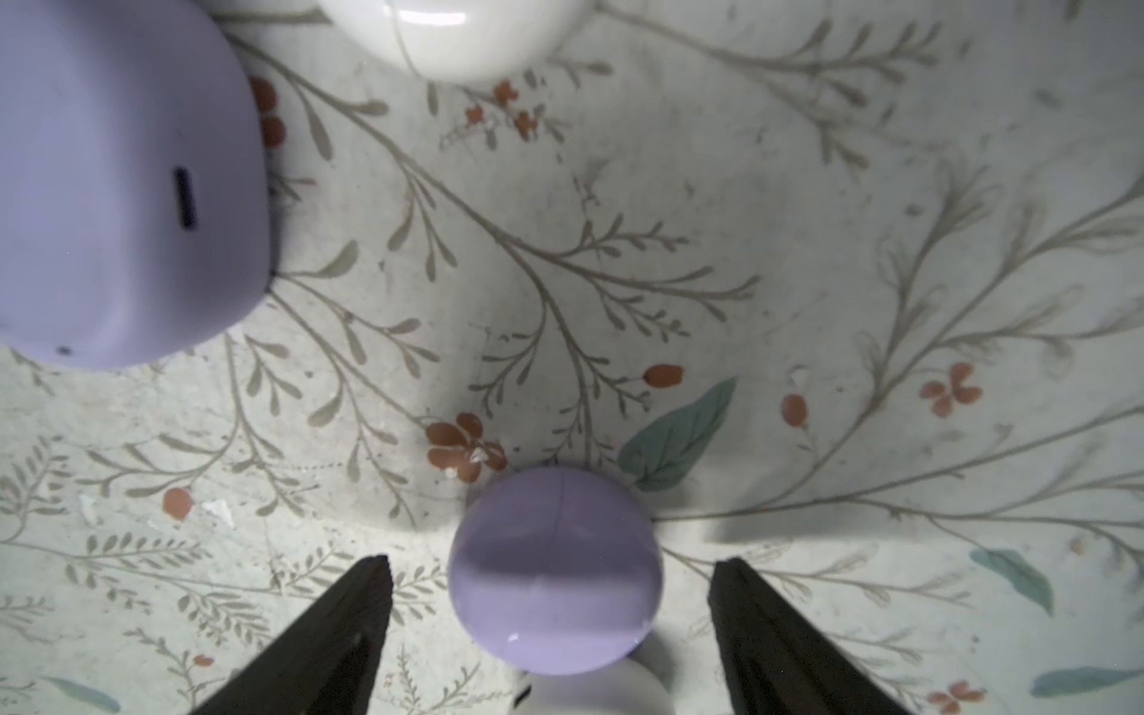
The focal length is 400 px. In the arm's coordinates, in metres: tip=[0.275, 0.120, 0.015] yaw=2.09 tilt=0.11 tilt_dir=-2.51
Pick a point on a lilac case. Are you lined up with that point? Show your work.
Lilac case: at (133, 162)
Spot straight below the gripper: (557, 578)
Gap right in the picture: about -0.057 m
Gap up in the picture: about 0.084 m
Picture right, in the arm's axes = (cos(yaw), sin(yaw)) = (cos(2.09), sin(2.09)) = (-0.496, 0.868)
Picture up, in the arm's axes = (-sin(yaw), cos(yaw)) = (-0.868, -0.496)
Move = gap right * picture right + gap up * picture up = -0.057 * (-0.496, 0.868) + 0.084 * (-0.868, -0.496) = (-0.045, -0.091) m
New position = tip + move = (0.275, 0.120) + (-0.045, -0.091) = (0.230, 0.029) m
Distance to move = sqrt((-0.045)^2 + (-0.091)^2) = 0.102 m
Lined up (within 0.02 m)? 0.102 >= 0.02, so no
